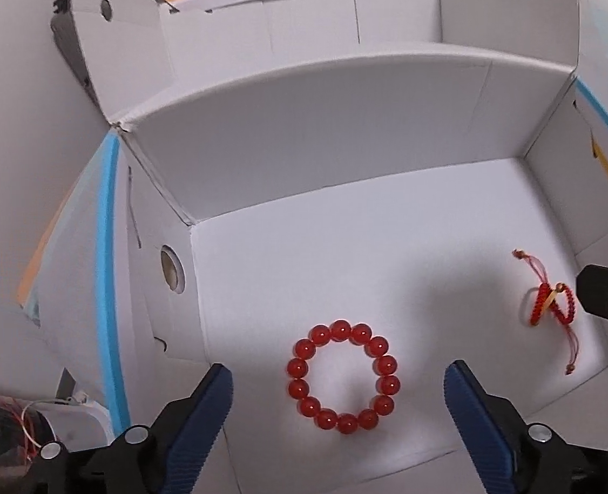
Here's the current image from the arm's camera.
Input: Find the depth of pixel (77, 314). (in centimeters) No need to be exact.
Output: 26 cm
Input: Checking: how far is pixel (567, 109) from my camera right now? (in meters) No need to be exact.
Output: 0.19 m
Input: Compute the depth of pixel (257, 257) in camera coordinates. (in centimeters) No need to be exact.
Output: 25 cm
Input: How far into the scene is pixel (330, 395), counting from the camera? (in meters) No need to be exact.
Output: 0.20 m
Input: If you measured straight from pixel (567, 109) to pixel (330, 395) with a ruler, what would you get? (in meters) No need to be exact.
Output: 0.30 m
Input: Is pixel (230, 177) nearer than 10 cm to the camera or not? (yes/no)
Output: no
